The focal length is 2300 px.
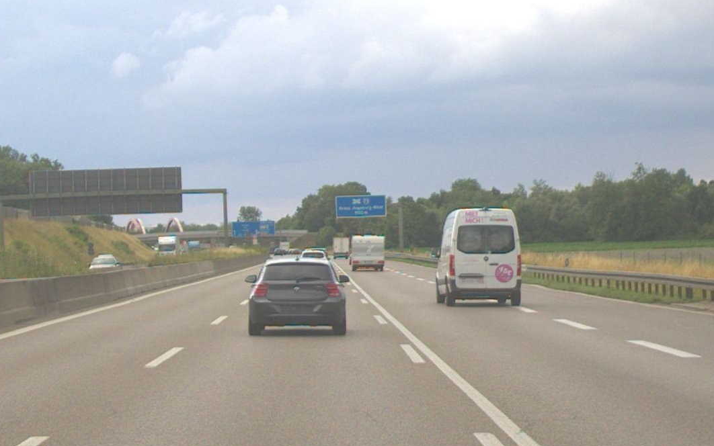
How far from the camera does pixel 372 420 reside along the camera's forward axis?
20.8m

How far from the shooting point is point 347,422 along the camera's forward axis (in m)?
20.6

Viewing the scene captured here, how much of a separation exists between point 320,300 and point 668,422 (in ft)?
64.6

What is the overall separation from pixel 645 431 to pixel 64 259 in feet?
138

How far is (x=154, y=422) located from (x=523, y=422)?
10.7ft

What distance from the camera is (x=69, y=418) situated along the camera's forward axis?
2136 cm

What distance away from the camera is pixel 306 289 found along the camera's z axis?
130ft

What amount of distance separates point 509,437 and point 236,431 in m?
2.34

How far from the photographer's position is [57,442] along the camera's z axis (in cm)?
1830

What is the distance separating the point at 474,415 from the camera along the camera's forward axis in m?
21.3

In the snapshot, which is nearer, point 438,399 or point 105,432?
point 105,432

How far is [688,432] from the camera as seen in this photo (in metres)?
19.5

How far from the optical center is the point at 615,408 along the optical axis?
2247cm

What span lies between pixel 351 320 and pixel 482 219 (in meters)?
21.4

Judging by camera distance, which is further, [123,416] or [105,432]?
[123,416]

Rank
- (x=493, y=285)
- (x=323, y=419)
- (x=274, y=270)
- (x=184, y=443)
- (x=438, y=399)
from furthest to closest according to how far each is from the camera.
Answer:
(x=493, y=285)
(x=274, y=270)
(x=438, y=399)
(x=323, y=419)
(x=184, y=443)

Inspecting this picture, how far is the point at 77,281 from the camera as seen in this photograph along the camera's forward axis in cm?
5847

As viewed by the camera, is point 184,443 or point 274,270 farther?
point 274,270

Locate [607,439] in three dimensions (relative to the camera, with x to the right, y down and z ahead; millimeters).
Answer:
(2054, 1762, 18851)

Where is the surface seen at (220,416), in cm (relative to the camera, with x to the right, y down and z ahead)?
(-127, 177, 2125)

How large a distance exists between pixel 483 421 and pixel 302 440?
262 centimetres

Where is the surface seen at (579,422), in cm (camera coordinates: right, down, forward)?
(199, 178, 2057)

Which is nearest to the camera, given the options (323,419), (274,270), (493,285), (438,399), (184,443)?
(184,443)
